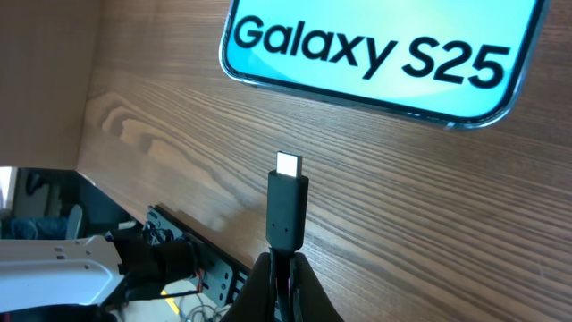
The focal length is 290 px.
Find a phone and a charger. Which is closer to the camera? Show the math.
Phone: pixel (424, 59), depth ≈ 6.2 cm
Charger: pixel (289, 183), depth ≈ 8.9 cm
Depths: 6.2 < 8.9
Closer to the camera: phone
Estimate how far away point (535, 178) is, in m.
0.25
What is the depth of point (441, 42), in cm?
6.1
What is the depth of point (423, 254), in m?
0.30
